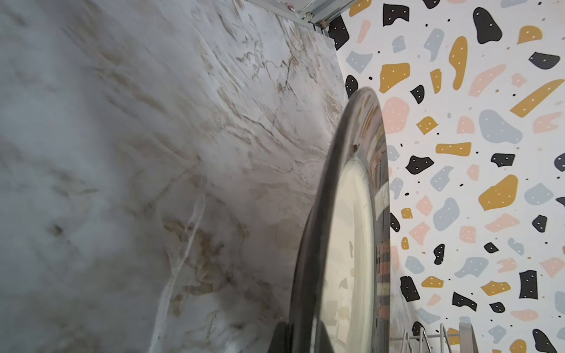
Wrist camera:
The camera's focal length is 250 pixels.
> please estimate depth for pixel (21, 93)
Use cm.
around 11.7 cm
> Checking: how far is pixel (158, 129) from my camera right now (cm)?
around 16.0 cm
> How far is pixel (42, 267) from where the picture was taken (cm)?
around 10.7 cm
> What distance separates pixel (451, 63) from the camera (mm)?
around 377 mm
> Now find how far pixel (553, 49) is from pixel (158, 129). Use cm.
around 47.7 cm
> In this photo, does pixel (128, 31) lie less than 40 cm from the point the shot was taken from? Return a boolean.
true
